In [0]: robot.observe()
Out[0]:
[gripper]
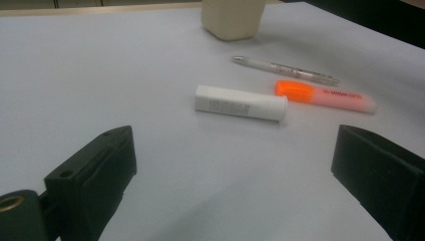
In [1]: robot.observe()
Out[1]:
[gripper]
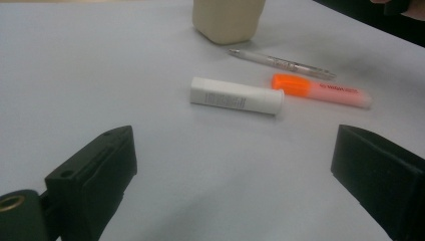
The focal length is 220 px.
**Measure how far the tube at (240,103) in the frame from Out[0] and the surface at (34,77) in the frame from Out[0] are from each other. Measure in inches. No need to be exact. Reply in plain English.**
The 3D distance between the tube at (240,103) in the frame from Out[0] and the surface at (34,77) in the frame from Out[0] comes to 8 inches.

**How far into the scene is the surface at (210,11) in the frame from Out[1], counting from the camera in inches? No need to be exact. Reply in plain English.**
The surface at (210,11) in the frame from Out[1] has a depth from the camera of 11 inches.

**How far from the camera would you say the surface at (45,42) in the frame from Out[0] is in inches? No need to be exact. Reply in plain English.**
Relative to the camera, the surface at (45,42) in the frame from Out[0] sits at a depth of 11 inches.

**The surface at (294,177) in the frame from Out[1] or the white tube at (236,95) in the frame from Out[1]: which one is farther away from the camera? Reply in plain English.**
Ranking the surface at (294,177) in the frame from Out[1] and the white tube at (236,95) in the frame from Out[1] by depth, the farther comes out as the white tube at (236,95) in the frame from Out[1].

